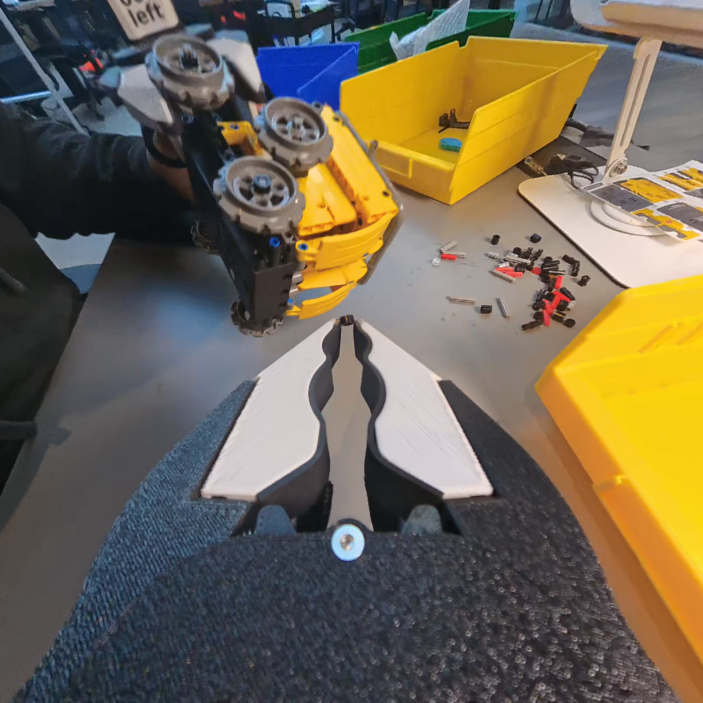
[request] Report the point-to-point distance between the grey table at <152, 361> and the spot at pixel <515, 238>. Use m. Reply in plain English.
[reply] Going straight from the grey table at <152, 361> to the spot at pixel <515, 238> covers 0.397 m.
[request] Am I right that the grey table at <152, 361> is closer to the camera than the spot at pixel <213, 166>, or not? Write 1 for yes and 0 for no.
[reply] 0
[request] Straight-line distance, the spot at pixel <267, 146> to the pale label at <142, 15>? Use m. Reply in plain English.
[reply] Measured point to point, the spot at pixel <267, 146> and the pale label at <142, 15> are 0.195 m apart.
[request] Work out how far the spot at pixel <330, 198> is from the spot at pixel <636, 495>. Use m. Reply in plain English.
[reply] The actual distance between the spot at pixel <330, 198> and the spot at pixel <636, 495> is close to 0.214 m.
